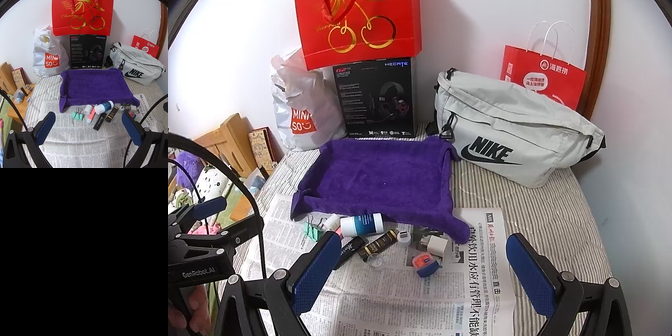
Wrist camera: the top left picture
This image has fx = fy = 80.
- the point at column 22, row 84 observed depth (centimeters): 61.9
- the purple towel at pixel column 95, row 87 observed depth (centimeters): 40.2
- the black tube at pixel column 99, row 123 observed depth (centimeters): 26.5
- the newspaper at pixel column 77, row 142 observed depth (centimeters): 22.0
